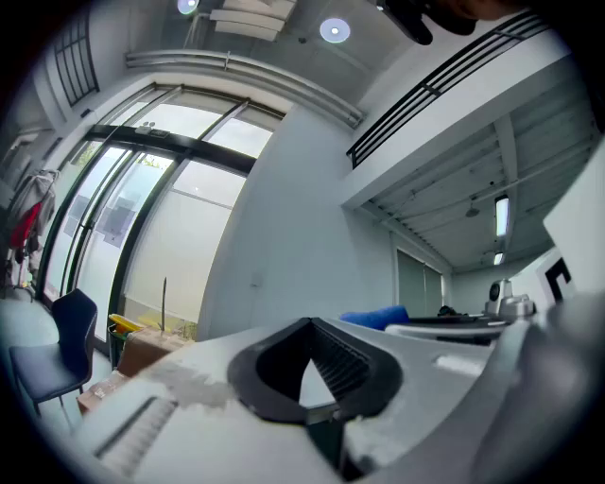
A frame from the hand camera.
(1) Which of the surface at (435, 211) and the blue cloth at (376, 318) is the camera farther from?
A. the blue cloth at (376, 318) B. the surface at (435, 211)
Solution: B.
(2) Which of the surface at (181, 189) and the surface at (415, 280) is the camera farther from?
A. the surface at (181, 189) B. the surface at (415, 280)
Solution: B.
(3) Which of the surface at (416, 270) and the surface at (211, 251) is the camera farther from?
A. the surface at (416, 270) B. the surface at (211, 251)
Solution: A.
(4) Which of the surface at (401, 171) and the surface at (365, 181) is the camera farther from?
A. the surface at (401, 171) B. the surface at (365, 181)
Solution: B.
(5) Estimate, in the real 3D scene, the distance from the surface at (181, 189) to the blue cloth at (376, 318).
A. 1.9 meters B. 1.0 meters
Solution: A.
